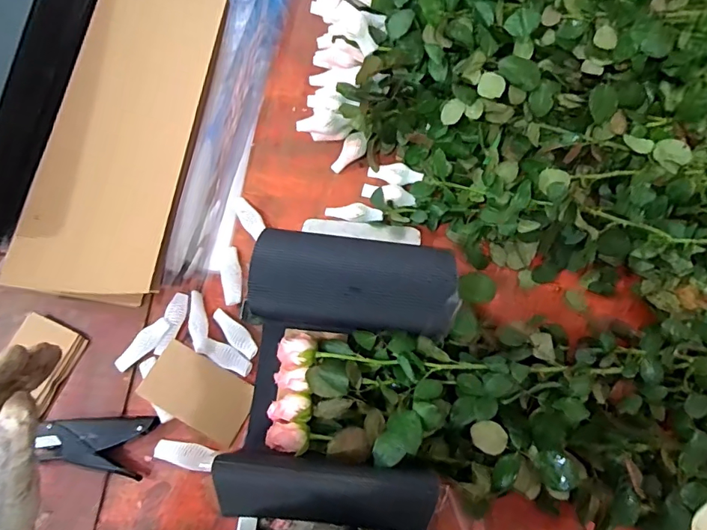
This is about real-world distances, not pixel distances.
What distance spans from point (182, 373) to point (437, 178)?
0.45 meters

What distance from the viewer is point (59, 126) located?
0.71 meters

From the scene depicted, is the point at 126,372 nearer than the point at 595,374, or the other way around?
the point at 595,374

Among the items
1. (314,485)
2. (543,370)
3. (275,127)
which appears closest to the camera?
(314,485)

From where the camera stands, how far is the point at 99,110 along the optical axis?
0.74 m

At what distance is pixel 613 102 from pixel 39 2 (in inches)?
33.35

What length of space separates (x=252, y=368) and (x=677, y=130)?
0.69 m

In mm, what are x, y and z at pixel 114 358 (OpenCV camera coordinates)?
(-331, 129, 642)

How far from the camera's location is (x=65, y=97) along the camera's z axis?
721 mm

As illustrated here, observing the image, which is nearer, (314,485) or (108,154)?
(314,485)

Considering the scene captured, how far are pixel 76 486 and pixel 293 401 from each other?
0.32 meters

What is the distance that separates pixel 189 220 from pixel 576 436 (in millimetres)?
590

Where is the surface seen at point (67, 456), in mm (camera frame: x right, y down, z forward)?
(-360, 241, 584)

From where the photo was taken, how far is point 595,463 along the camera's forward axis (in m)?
0.55

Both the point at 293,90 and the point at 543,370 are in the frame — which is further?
the point at 293,90

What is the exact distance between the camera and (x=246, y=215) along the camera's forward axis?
0.69 meters

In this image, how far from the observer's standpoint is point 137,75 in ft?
2.55

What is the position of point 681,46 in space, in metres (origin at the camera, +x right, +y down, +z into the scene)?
(0.470, -0.314, 0.663)

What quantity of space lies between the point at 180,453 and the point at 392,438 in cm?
29.1

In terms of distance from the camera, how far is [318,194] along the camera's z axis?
0.74 meters

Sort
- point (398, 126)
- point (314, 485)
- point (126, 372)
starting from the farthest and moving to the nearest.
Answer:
point (398, 126) > point (126, 372) > point (314, 485)

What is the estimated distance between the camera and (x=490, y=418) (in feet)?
1.70

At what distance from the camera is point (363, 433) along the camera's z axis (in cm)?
48.2
